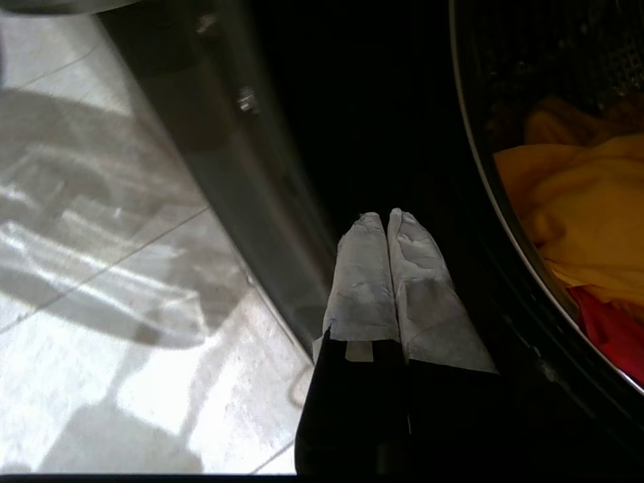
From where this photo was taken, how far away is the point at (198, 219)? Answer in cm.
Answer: Approx. 65.0 centimetres
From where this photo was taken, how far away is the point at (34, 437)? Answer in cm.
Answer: Approx. 55.8 centimetres
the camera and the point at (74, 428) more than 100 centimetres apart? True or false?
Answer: False
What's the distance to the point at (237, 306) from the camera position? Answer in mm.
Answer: Approx. 612 millimetres
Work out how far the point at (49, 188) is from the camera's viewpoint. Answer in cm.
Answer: Approx. 66.0 centimetres
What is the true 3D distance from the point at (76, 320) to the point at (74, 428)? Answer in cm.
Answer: Approx. 13.7 centimetres
